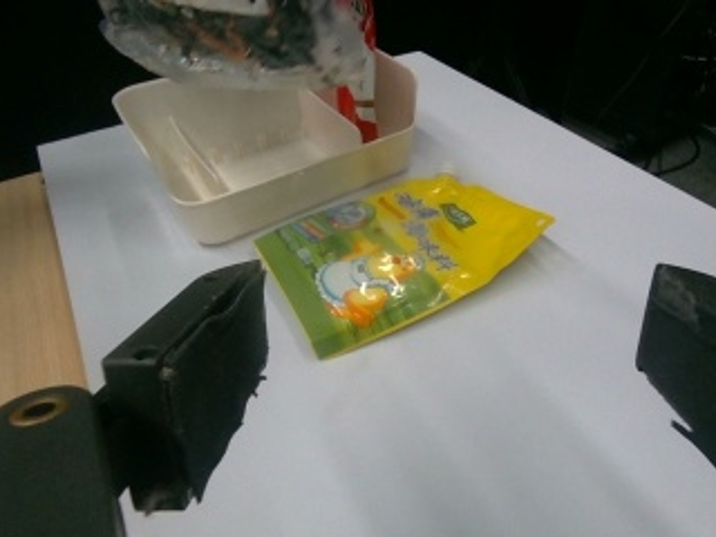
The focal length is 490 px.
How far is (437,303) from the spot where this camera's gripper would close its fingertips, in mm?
226

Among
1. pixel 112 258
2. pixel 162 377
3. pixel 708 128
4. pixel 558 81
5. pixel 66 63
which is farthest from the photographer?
pixel 708 128

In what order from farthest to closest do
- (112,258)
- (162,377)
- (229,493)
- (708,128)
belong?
(708,128), (112,258), (229,493), (162,377)

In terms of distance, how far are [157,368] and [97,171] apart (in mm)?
520

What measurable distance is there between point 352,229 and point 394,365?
0.119 m

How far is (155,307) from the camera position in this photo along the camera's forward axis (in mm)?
369

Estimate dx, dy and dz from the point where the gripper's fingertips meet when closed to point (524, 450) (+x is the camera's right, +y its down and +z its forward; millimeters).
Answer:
(74, 96, 153)

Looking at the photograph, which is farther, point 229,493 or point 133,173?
point 133,173

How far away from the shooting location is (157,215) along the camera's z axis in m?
0.450

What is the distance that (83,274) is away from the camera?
40.3 cm

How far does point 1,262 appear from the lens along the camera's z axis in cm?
44.6

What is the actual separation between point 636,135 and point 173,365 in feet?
5.779

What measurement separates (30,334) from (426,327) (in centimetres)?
29.3

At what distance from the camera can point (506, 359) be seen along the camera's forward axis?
1.015 ft

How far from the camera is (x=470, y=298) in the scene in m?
0.350

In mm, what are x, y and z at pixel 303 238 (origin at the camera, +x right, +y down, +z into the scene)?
(-41, -23, 382)

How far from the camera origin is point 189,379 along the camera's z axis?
68 mm

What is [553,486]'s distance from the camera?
24.8 centimetres

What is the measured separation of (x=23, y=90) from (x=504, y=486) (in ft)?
4.354

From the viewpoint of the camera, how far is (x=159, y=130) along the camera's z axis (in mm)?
461

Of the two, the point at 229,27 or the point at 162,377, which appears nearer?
the point at 162,377

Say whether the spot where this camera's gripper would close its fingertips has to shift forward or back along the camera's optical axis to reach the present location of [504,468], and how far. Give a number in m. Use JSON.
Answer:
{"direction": "forward", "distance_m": 0.147}

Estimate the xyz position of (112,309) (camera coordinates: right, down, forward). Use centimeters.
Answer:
(-17.7, 3.0, 37.1)

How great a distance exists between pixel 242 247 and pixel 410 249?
0.141m

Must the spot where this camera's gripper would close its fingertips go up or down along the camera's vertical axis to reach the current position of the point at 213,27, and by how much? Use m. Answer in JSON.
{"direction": "up", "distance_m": 0.147}

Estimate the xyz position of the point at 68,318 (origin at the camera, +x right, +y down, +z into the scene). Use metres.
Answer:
(-0.218, 0.038, 0.390)
